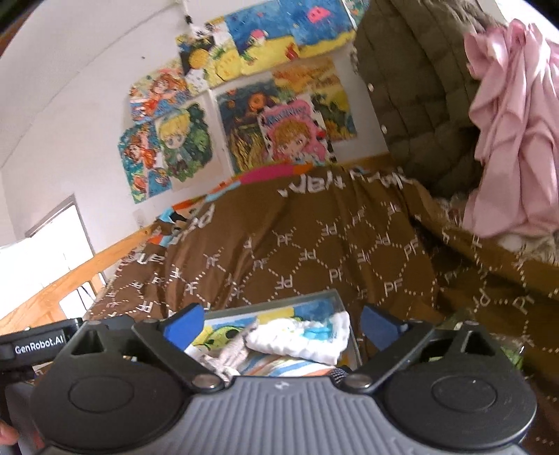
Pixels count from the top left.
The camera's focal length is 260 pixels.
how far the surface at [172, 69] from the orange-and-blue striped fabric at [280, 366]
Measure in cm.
about 125.7 cm
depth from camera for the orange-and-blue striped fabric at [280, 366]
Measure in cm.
about 26.7 cm
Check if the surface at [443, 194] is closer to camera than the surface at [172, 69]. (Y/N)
Y
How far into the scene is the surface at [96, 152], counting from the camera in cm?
about 108.9 cm
